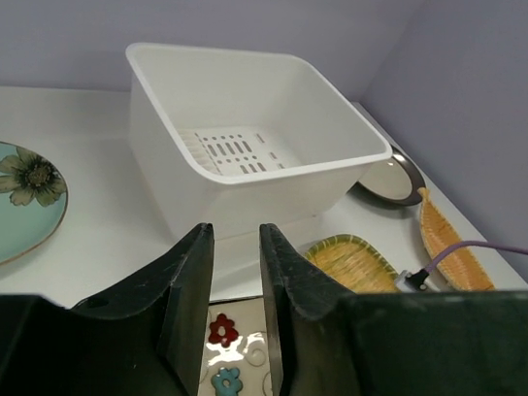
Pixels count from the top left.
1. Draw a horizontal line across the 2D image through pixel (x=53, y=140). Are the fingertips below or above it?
In the 2D image, the fingertips are below pixel (x=53, y=140).
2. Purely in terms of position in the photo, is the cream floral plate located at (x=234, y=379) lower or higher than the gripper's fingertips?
The cream floral plate located at (x=234, y=379) is lower in the photo.
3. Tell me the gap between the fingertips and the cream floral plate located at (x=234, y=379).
The cream floral plate located at (x=234, y=379) is 32.9 cm away.
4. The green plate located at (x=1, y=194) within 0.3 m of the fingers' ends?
No.
